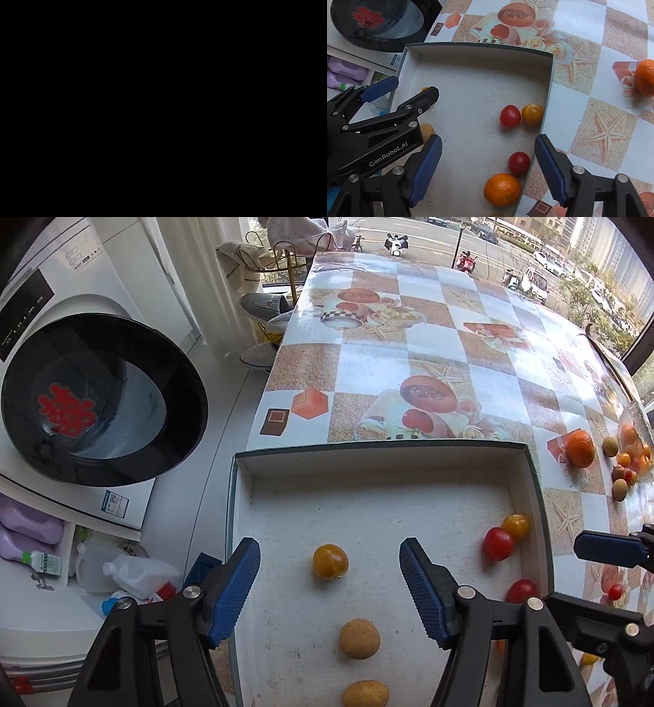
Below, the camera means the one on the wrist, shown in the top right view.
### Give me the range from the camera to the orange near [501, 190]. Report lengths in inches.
Depth: 5.3 in.

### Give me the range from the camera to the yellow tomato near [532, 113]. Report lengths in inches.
Depth: 5.9 in.

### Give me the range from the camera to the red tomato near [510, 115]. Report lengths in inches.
Depth: 6.2 in.

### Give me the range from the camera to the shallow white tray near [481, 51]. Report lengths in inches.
Depth: 7.3 in.

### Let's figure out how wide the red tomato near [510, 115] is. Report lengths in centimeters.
About 2.2 cm.

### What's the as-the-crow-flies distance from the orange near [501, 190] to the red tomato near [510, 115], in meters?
Looks like 0.072 m.

